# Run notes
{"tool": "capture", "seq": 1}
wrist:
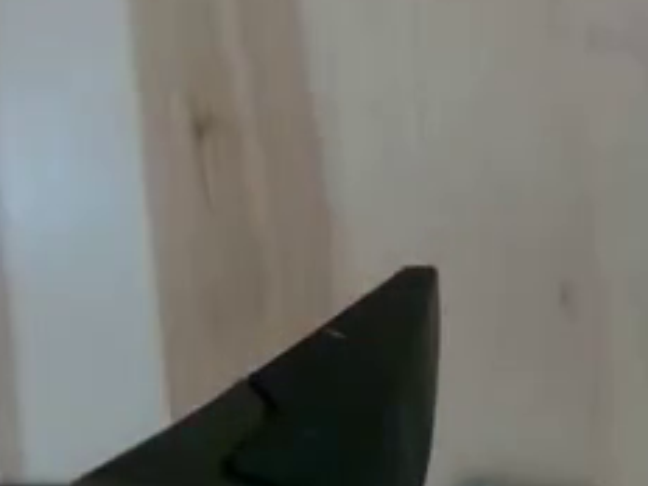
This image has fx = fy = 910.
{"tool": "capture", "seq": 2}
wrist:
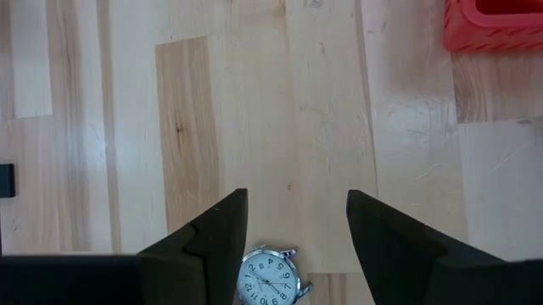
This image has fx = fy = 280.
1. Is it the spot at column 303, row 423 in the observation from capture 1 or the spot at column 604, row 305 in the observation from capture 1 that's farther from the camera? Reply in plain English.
The spot at column 604, row 305 in the observation from capture 1 sits farther back.
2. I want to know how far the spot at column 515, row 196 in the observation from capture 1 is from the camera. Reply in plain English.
Estimated at 165 mm.
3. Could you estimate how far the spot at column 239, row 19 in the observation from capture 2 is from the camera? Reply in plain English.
Somewhere near 172 mm.
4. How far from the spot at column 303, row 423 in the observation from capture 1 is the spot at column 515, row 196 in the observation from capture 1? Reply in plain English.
103 mm or so.
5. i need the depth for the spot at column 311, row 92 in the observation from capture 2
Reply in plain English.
163 mm.
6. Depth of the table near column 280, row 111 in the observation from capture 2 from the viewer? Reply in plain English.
It's 166 mm away.
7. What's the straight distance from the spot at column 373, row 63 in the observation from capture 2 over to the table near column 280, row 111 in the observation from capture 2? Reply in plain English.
Roughly 60 mm.
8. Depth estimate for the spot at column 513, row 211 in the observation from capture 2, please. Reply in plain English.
The camera is 141 mm from the spot at column 513, row 211 in the observation from capture 2.
